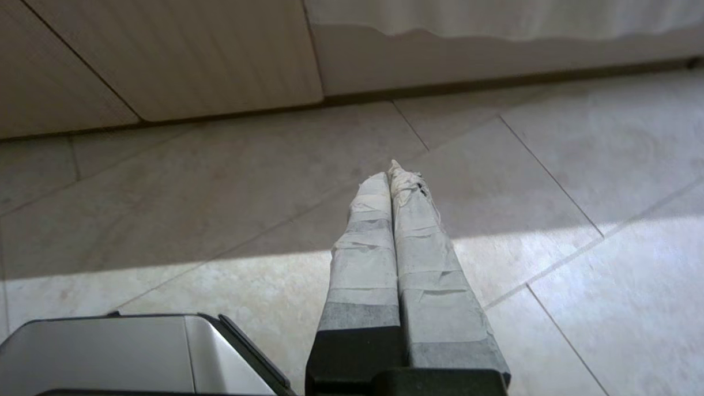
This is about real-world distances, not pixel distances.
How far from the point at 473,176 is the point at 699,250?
44.4cm

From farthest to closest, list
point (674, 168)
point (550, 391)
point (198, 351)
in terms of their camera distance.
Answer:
1. point (674, 168)
2. point (550, 391)
3. point (198, 351)

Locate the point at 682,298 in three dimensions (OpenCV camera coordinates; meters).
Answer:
(0.603, 0.184, 0.654)

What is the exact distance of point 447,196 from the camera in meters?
0.78

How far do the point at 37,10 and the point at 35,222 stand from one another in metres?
0.48

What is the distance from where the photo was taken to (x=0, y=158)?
92.8cm

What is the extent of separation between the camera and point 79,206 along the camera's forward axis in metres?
0.85

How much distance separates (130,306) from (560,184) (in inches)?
35.88

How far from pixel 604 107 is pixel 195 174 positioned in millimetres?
955

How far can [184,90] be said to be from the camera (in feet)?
2.58

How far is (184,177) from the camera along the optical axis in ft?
2.81

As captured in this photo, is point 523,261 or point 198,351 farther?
point 523,261

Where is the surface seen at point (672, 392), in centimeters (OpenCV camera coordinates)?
(53.5, 32.5, 59.7)

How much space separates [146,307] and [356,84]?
630mm

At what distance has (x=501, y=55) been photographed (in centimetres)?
76.8

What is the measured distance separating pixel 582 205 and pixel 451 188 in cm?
26.7

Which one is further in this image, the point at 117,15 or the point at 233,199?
the point at 233,199

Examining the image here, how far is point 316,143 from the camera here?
0.86m

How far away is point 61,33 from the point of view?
2.101 ft

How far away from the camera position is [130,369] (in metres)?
0.43

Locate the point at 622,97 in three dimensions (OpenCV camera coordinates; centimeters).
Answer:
(63.6, -23.7, 85.0)

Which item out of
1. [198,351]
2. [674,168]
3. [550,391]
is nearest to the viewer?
[198,351]
